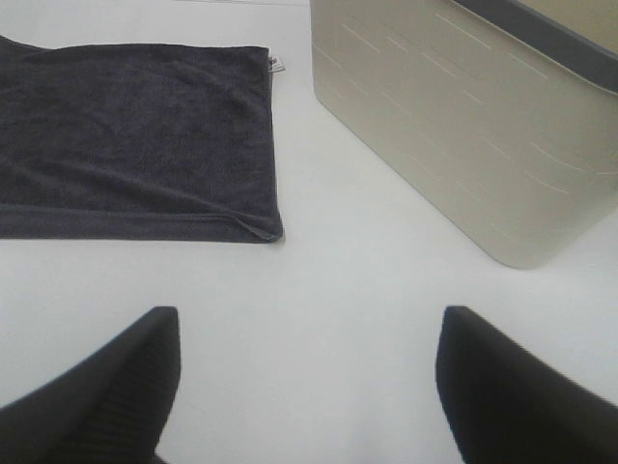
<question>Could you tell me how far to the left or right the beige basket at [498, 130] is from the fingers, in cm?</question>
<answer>Roughly 13.6 cm right for the beige basket at [498, 130].</answer>
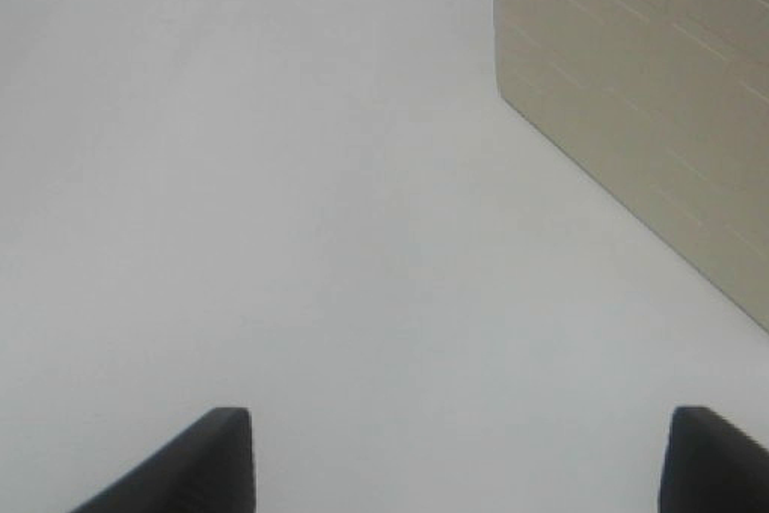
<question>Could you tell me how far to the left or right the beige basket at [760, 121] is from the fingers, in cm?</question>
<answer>Roughly 14.3 cm right for the beige basket at [760, 121].</answer>
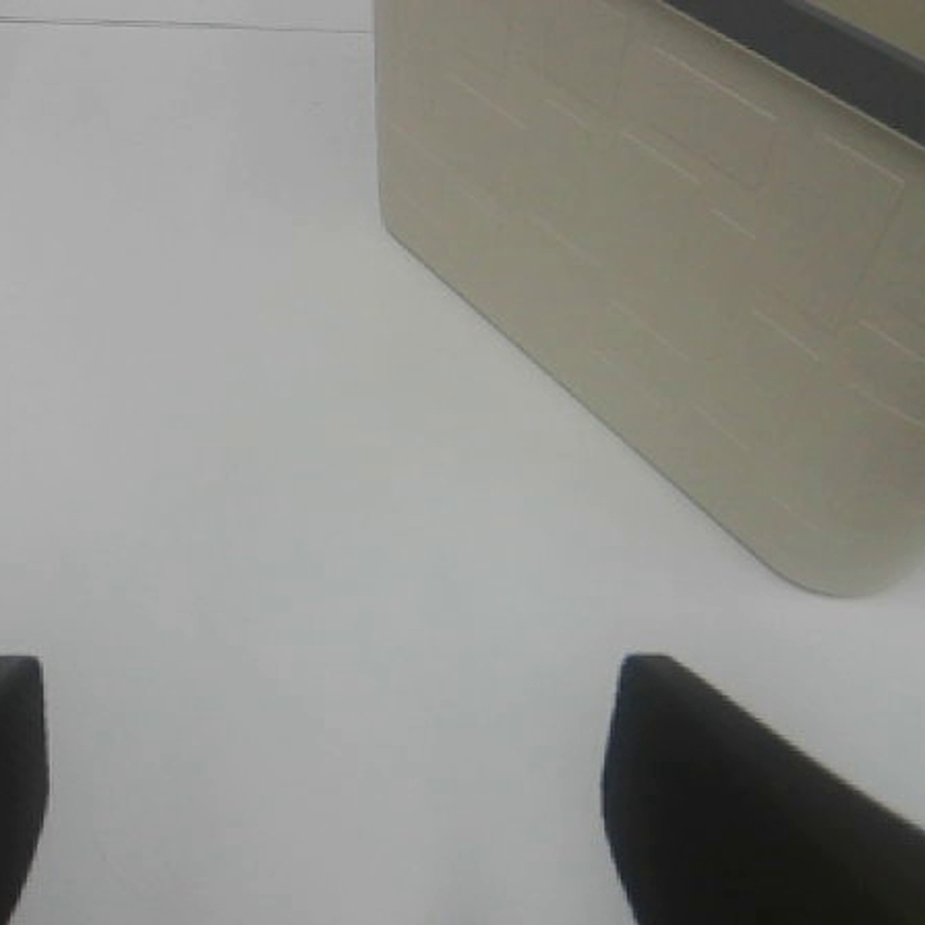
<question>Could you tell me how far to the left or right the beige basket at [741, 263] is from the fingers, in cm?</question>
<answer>Roughly 14.3 cm right for the beige basket at [741, 263].</answer>
